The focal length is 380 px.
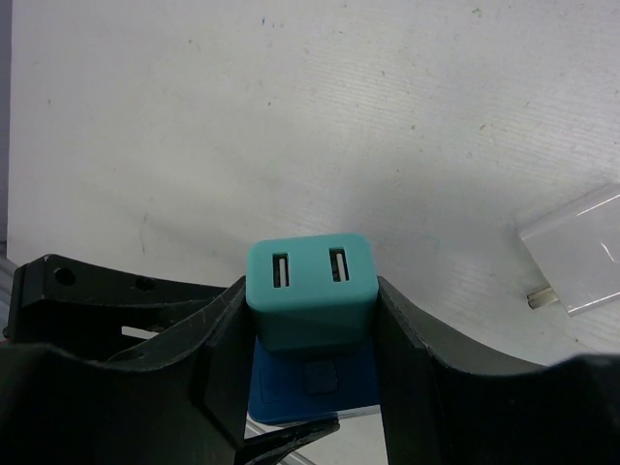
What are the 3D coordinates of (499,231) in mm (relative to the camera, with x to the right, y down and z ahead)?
(117, -5, 244)

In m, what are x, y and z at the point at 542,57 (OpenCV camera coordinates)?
(0.131, -0.106, 0.220)

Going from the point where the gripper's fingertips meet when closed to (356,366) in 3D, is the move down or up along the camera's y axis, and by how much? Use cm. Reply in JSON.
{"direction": "down", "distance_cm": 3.1}

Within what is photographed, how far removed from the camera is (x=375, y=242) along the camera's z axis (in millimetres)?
283

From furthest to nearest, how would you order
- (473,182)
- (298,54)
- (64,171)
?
1. (64,171)
2. (298,54)
3. (473,182)

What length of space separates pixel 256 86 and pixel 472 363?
0.293m

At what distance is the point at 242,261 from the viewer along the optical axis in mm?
341

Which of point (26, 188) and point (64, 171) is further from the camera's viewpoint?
point (26, 188)

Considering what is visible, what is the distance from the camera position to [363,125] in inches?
10.76

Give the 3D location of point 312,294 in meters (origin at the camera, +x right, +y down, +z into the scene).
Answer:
(-0.002, 0.017, 0.116)

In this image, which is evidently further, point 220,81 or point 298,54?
point 220,81

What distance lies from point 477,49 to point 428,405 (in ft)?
0.773

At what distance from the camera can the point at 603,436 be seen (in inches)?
1.24

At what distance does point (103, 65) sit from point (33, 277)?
1.054 ft

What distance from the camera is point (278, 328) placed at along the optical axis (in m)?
0.125

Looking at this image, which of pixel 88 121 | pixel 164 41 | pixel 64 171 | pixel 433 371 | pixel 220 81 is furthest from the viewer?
pixel 64 171

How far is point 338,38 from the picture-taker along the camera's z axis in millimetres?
272

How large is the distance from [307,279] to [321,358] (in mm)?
44

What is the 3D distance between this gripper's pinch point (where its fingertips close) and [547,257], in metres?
0.144

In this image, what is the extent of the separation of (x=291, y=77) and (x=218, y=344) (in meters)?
0.254

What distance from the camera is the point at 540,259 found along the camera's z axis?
213mm

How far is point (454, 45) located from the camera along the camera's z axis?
239mm

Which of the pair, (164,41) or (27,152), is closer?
(164,41)

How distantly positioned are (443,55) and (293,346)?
0.210 m

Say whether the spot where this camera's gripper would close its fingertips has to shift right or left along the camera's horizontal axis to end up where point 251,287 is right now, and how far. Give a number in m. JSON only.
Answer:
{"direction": "left", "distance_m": 0.019}

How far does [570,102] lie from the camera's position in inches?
8.55

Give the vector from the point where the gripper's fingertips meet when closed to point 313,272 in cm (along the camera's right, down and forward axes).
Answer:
(0.0, -0.7, -3.0)
